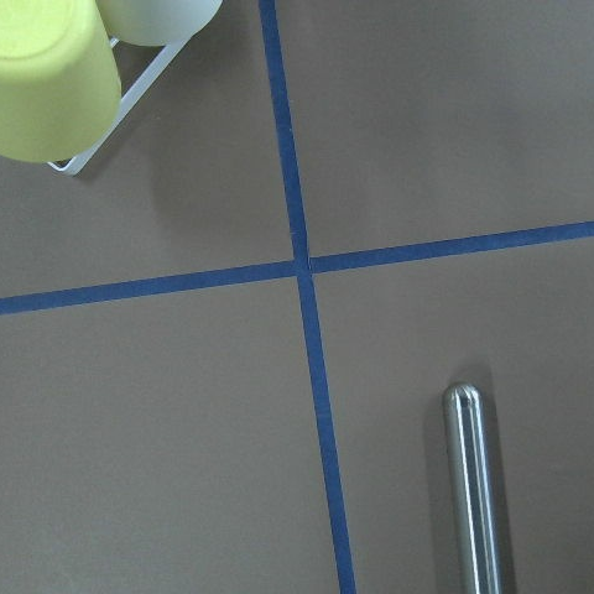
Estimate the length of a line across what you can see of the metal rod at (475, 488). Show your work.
True span ≈ 2.4 cm
Opposite edges: (453, 491), (491, 487)
Span in the image = √((491 − 453)² + (491 − 487)²) = 38 px
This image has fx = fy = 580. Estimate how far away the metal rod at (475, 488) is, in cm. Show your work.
Distance from the camera = focal length × true span ÷ span in the image = 580 × 2.4 ÷ 38 = 36.6 cm
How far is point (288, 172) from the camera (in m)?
0.350
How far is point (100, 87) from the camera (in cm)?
24.2
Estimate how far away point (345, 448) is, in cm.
35.8
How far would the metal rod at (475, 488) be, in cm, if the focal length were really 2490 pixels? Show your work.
Distance from the camera = focal length × true span ÷ span in the image = 2490 × 2.4 ÷ 38 = 157.3 cm
